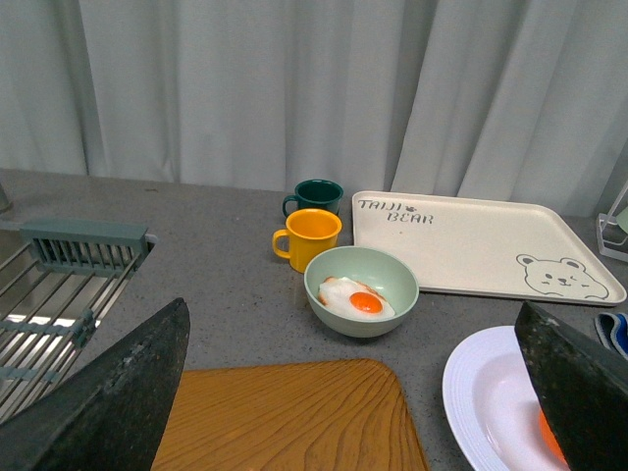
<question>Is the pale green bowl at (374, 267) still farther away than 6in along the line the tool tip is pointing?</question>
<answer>Yes.</answer>
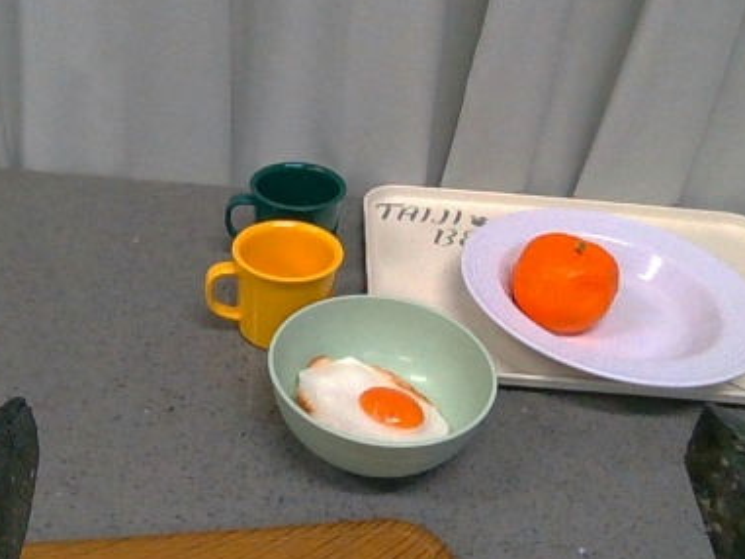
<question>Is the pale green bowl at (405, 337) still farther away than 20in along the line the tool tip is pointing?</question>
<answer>No.</answer>
